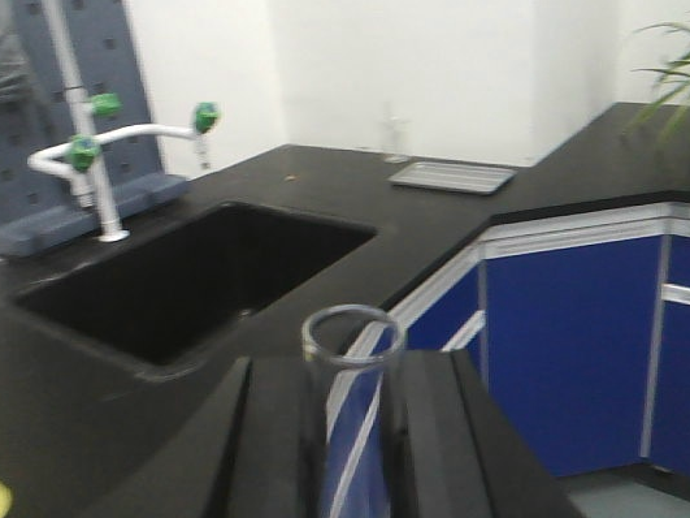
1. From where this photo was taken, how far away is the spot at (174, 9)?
142.4 centimetres
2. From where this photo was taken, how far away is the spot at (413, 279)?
97.3 centimetres
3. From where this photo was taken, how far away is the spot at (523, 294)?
128.9 centimetres
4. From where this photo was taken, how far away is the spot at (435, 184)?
133.8 centimetres
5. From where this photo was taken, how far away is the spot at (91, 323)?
114.1 centimetres
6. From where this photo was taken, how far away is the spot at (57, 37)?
106.1 centimetres
